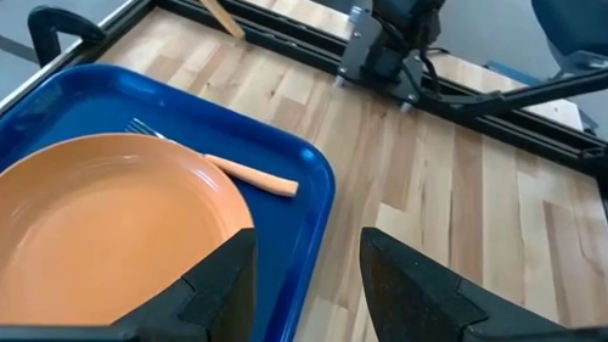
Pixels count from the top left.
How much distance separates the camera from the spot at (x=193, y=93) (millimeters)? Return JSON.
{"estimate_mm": 521}
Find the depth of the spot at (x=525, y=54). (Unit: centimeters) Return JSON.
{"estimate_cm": 239.8}
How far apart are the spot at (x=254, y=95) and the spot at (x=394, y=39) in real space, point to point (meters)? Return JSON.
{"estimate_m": 0.208}
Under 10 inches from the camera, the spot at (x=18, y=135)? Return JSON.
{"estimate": false}
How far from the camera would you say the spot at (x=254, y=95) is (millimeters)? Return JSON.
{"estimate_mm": 548}
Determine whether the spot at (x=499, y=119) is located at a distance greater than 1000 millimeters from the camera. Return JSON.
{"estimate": false}
